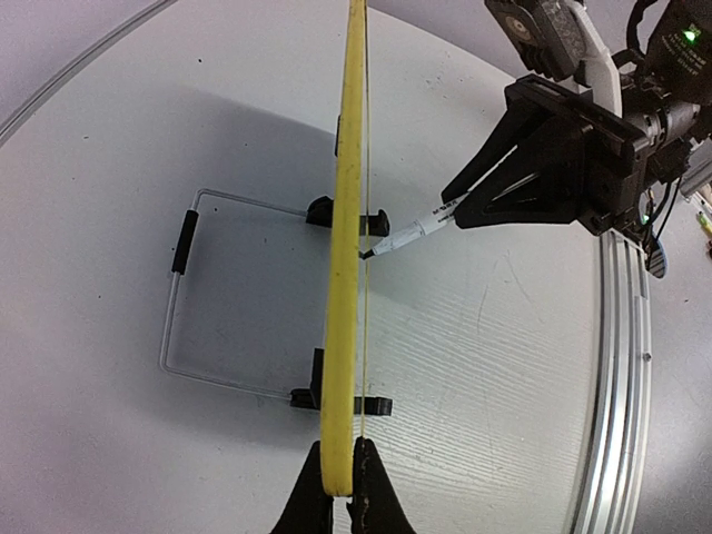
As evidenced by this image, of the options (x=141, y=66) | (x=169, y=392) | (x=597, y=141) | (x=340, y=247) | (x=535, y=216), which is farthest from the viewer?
(x=141, y=66)

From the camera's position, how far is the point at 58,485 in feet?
0.615

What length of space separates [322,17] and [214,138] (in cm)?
30.1

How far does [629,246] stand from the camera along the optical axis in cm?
42.9

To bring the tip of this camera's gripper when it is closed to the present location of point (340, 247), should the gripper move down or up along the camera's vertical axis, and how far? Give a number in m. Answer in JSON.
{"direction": "up", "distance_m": 0.054}

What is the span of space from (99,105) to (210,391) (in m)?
0.328

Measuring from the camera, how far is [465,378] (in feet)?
0.994

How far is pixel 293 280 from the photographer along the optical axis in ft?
1.003

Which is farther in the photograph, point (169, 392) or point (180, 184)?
point (180, 184)

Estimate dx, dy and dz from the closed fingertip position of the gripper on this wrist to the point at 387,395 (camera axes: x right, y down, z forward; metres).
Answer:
(0.032, 0.054, 0.188)

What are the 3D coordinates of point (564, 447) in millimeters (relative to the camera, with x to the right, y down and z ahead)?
(211, 182, 295)

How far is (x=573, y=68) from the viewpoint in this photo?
143 mm

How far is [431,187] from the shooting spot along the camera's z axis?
15.15 inches

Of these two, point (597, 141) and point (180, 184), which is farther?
point (180, 184)

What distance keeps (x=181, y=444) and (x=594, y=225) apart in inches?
12.05

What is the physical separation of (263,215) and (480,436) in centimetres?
26.7

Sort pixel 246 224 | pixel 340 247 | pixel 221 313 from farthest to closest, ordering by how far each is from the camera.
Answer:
pixel 246 224 → pixel 221 313 → pixel 340 247

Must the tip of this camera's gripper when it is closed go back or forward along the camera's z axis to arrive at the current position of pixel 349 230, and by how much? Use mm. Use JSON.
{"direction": "back", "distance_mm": 18}

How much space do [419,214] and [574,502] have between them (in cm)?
33.3

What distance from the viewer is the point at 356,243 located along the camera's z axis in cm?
7.6

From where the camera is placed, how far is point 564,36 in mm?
131

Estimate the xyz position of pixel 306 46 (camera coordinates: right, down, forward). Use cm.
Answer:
(-5.3, -28.5, 44.7)

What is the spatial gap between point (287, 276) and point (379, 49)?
1.221 feet

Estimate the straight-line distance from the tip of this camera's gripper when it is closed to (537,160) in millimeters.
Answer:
162

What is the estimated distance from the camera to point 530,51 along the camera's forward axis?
15.3 cm

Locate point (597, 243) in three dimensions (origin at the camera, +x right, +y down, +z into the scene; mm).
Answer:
(335, -23, 429)

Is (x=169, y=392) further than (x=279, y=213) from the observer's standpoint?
No
